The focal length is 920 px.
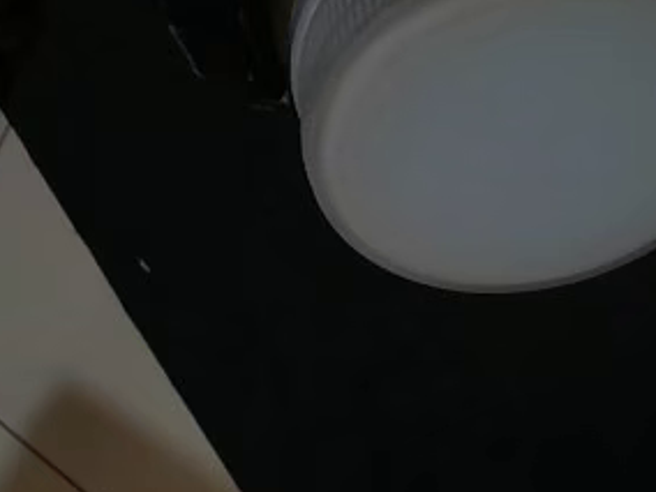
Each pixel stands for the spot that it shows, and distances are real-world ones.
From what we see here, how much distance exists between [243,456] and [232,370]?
0.064 metres

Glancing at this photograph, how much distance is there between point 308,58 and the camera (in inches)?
2.63

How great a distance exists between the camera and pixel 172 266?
0.689m

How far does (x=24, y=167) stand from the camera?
2.383 ft

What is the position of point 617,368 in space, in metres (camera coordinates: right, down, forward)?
(0.186, 0.079, 0.575)

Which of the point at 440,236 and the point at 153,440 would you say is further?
the point at 153,440

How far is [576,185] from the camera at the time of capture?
0.070 m

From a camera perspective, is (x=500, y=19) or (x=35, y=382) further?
(x=35, y=382)

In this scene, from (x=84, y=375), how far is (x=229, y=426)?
128mm

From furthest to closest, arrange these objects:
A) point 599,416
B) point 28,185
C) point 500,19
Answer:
point 28,185 > point 599,416 > point 500,19

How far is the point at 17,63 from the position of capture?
71.6 centimetres

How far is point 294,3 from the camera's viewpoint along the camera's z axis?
0.073 metres

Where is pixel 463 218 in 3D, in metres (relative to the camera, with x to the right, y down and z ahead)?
(0.011, -0.002, 0.072)

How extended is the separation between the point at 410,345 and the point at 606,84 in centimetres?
57.1

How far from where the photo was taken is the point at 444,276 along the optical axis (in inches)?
3.06

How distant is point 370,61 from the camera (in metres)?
0.062

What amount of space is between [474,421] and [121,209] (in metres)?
0.305
